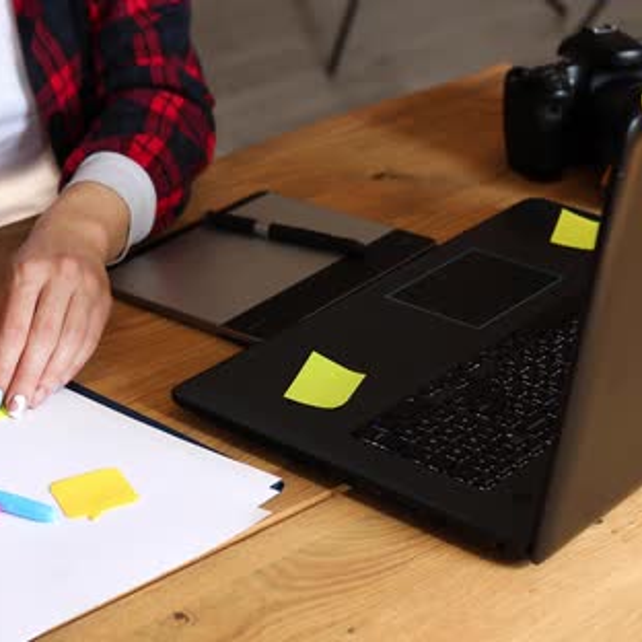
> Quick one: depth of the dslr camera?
1.60 m
